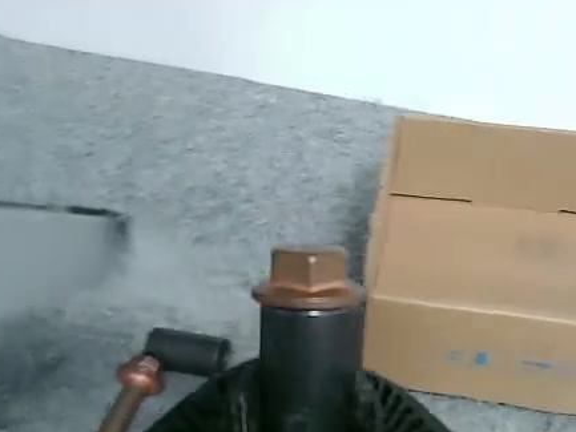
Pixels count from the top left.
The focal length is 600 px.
To have a horizontal scan of the image reach the loose bolt at x=109, y=430 before the copper hex-head bolt at x=311, y=275, should it begin at the left or right edge?
Answer:
Left.
Using top-left origin pixel coordinates, which of the loose sleeve at x=188, y=348 or the copper hex-head bolt at x=311, y=275 has the maximum vertical coordinate?
Answer:
The loose sleeve.
If the copper hex-head bolt at x=311, y=275 is handed over to where the loose sleeve at x=188, y=348 sits, which way does it travel in the image, left or right?
Answer:
Left.
If a detector's box slid from the loose sleeve at x=188, y=348 onto the black sleeve at x=311, y=366 by mistake, did it slide right or left?
Answer:
Right.
Suppose scene points in front of the lens get negative z values. Which object's z is the minimum of the two, the black sleeve at x=311, y=366 or the loose bolt at x=109, y=430?
Answer:
The loose bolt.
With 12 o'clock as straight ahead, which is closer to the direction of the open cardboard box at x=536, y=356 for a viewer at the camera looking where it looks: 9 o'clock or 3 o'clock?
Answer:
3 o'clock.
